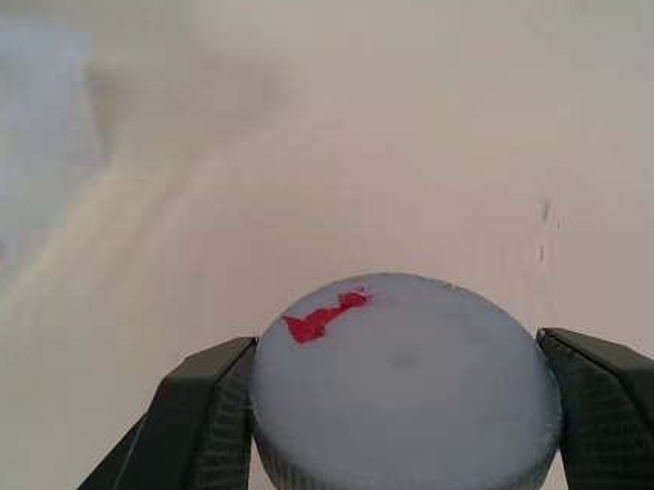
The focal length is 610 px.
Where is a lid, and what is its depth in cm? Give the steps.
Pixel: (402, 401)
Edges: (253, 411), (561, 411)
Size in pixels = 561 - 253 = 308 px
Actual size ~ 4.5 cm
Distance = focal length * actual size / size in pixels = 610 * 4.5 / 308 = 8.9 cm
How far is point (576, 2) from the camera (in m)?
0.326
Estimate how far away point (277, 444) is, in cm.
8.3
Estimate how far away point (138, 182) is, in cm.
23.4
